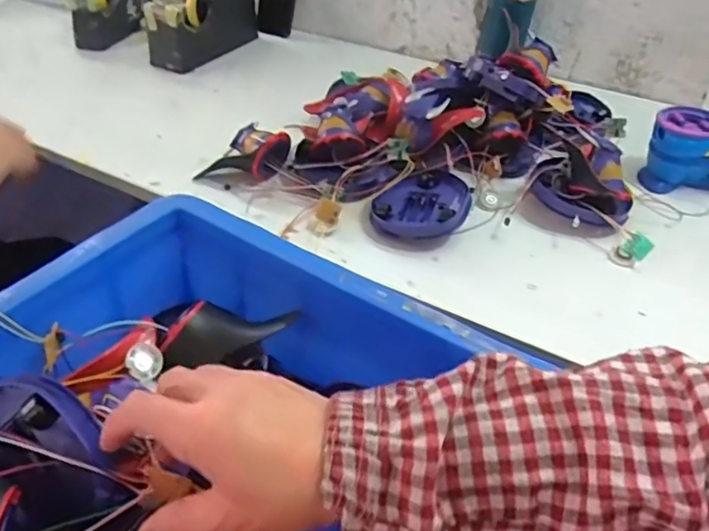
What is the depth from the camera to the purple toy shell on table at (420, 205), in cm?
66.5
